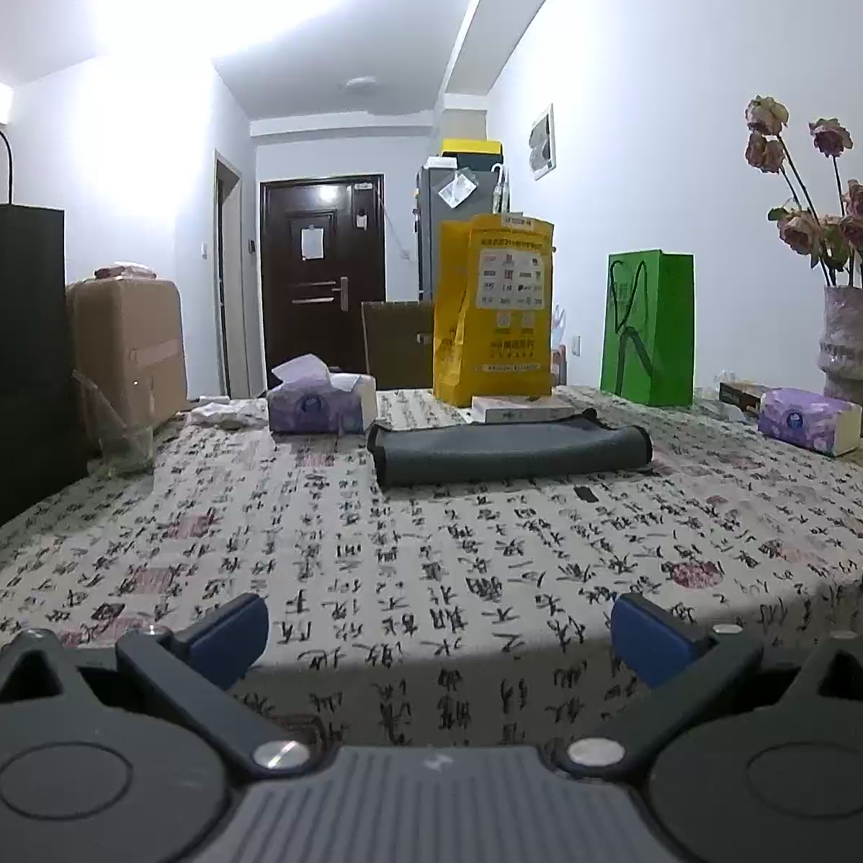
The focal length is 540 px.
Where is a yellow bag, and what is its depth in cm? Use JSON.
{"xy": [493, 292], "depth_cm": 78.5}
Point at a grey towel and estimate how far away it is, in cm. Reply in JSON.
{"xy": [573, 445], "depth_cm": 53.7}
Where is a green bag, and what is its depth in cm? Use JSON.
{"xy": [650, 318], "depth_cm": 83.6}
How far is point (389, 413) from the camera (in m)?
0.822
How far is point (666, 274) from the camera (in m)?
0.800
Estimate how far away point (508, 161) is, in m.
3.023
